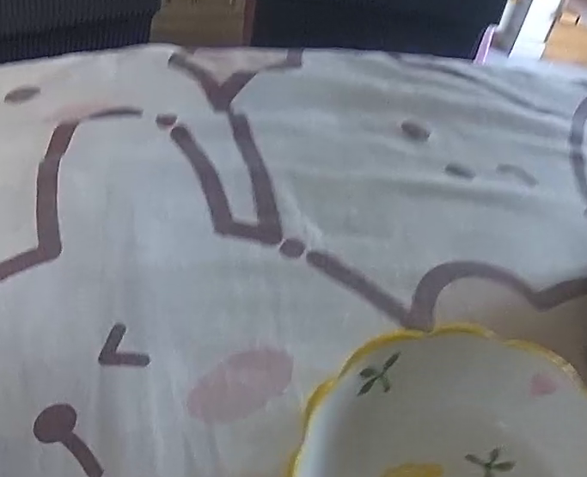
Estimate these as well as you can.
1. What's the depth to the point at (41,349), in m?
0.272 m
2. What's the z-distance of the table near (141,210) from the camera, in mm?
343 mm
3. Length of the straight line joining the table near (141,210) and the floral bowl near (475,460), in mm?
213 mm
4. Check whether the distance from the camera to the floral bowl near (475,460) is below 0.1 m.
no
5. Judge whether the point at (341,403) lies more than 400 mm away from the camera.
no
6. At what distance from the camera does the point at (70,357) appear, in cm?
27.2 cm
